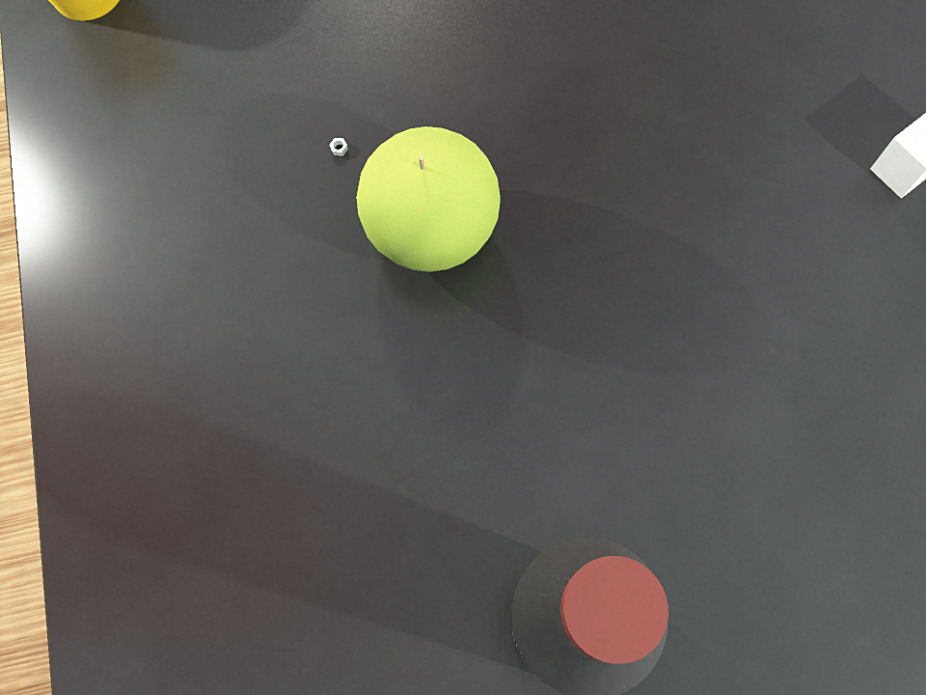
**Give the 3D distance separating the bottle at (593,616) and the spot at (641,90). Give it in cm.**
Approximately 40.4cm.

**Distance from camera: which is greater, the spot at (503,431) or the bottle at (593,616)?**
The spot at (503,431) is the farther one.

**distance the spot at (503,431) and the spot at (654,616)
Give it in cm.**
Somewhere around 25.8cm.

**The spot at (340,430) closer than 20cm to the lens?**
no

